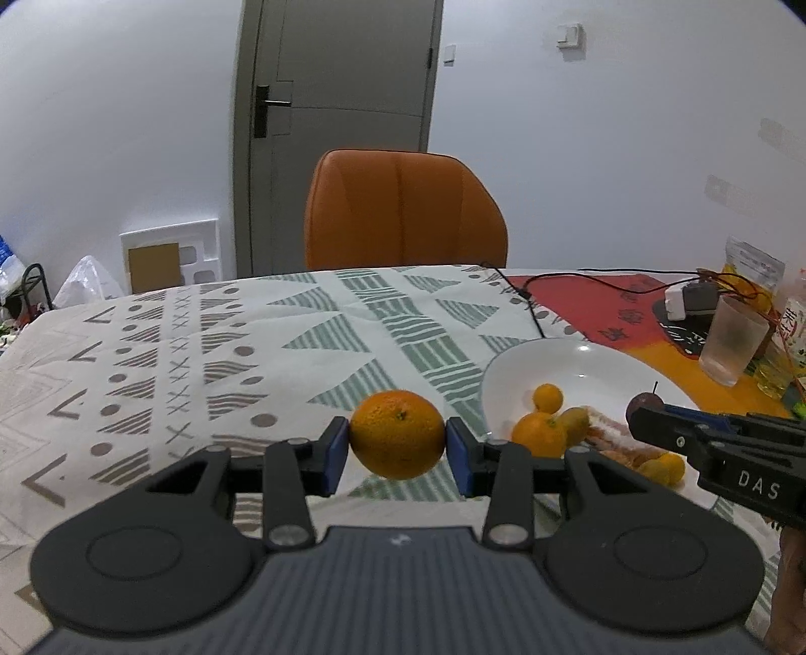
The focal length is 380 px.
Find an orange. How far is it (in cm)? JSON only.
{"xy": [396, 428], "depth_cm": 14.3}
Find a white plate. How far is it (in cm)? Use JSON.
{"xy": [597, 376], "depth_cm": 30.4}
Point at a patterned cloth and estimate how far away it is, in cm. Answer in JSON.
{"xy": [113, 390], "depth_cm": 24.7}
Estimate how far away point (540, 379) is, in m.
0.30
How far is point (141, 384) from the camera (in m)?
0.26
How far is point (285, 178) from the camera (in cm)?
145.6
